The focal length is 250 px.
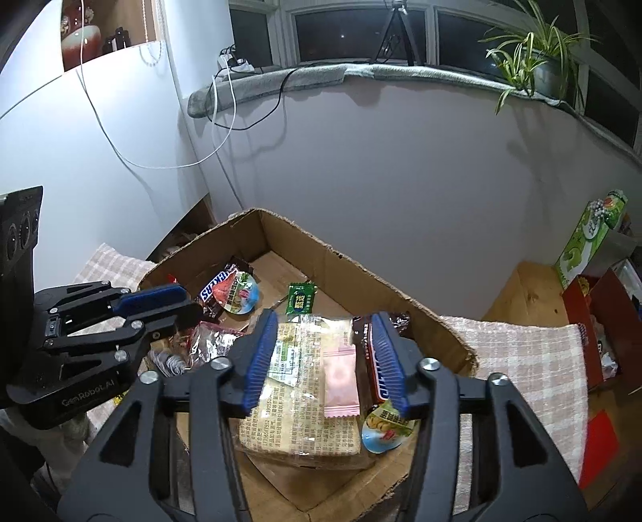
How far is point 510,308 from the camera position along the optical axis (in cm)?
53.6

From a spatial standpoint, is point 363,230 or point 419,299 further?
point 419,299

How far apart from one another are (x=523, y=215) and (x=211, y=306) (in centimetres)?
65.2

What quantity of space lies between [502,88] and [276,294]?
20.46 inches

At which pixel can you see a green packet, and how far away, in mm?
[301, 299], 233 mm

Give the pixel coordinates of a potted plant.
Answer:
(534, 64)

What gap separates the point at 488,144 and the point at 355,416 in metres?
0.516

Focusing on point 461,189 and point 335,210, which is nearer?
point 461,189

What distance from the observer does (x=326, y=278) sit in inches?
8.95

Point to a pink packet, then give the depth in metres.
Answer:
(341, 378), 0.142 metres

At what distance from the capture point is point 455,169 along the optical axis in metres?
0.447

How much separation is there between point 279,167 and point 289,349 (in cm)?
50.6

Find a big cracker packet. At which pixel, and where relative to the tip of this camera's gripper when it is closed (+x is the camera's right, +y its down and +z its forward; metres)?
[297,386], offset (-0.018, 0.051, 0.016)

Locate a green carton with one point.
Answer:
(590, 241)

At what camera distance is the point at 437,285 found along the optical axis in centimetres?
68.7

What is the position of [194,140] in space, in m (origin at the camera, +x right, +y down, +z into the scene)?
(-0.363, -0.320, 0.584)

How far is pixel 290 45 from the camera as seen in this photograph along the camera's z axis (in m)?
0.886

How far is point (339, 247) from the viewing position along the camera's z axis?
701mm

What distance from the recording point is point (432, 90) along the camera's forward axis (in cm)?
35.5

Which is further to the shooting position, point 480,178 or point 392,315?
point 480,178

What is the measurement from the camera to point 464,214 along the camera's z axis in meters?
0.509

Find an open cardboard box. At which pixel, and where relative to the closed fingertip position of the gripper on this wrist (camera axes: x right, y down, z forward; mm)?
(321, 245), offset (-2, -43, 78)

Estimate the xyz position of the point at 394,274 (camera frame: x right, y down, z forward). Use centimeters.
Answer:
(21.1, 6.1, 70.7)
